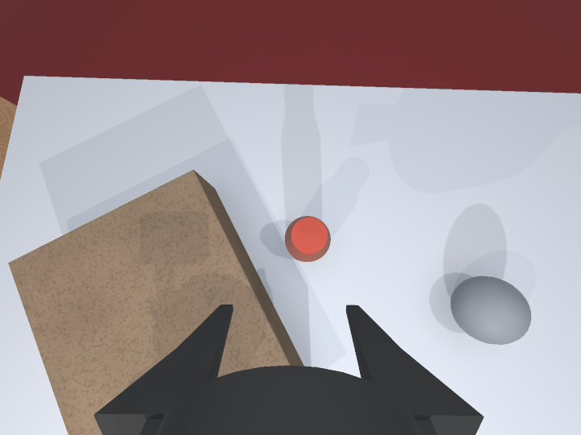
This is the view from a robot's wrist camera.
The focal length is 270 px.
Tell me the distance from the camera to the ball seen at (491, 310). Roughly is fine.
25 cm
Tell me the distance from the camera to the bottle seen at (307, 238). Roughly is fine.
22 cm
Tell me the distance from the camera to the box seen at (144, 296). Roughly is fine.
25 cm
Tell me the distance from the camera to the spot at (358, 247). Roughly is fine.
32 cm
